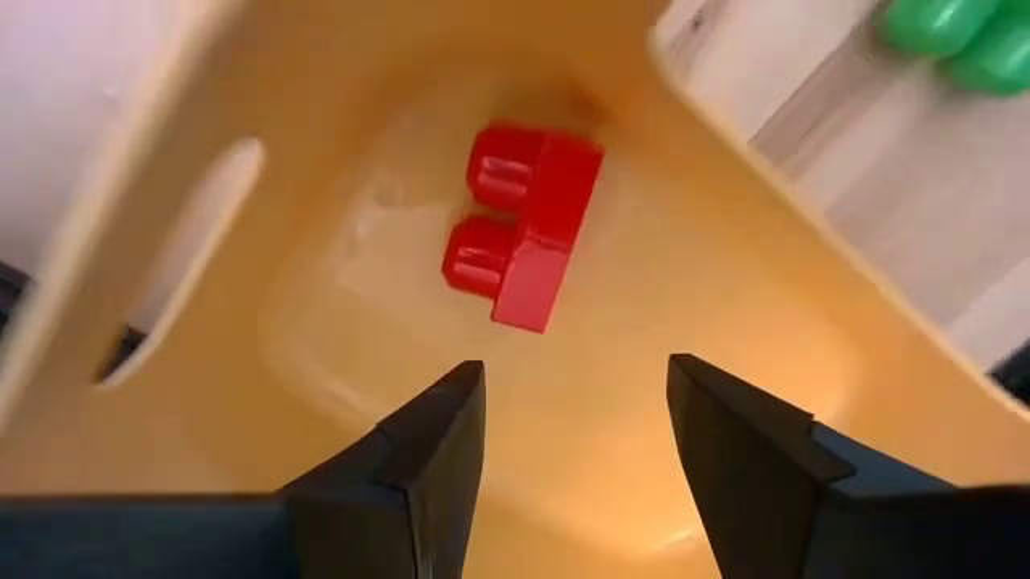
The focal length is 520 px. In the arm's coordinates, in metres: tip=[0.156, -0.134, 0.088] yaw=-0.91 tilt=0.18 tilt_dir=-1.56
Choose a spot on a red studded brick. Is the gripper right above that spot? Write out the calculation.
Red studded brick: at (523, 222)
Where the gripper would land: (524, 270)
Offset right in the image ≈ -0.001 m
Offset up in the image ≈ 0.016 m
Image right, in the arm's axes = (cos(yaw), sin(yaw)) = (cos(-0.91), sin(-0.91)) = (0.614, -0.790)
Image up, in the arm's axes = (-sin(yaw), cos(yaw)) = (0.790, 0.614)
Move = offset right × image right + offset up × image up = -0.001 × (0.614, -0.790) + 0.016 × (0.790, 0.614) = (0.012, 0.011) m
Goal = tip + move = (0.156, -0.134) + (0.012, 0.011) = (0.168, -0.123) m
Length of the move = √(0.012² + 0.011²) = 0.016 m
Lined up (within 0.02 m)? 0.016 < 0.02, so yes
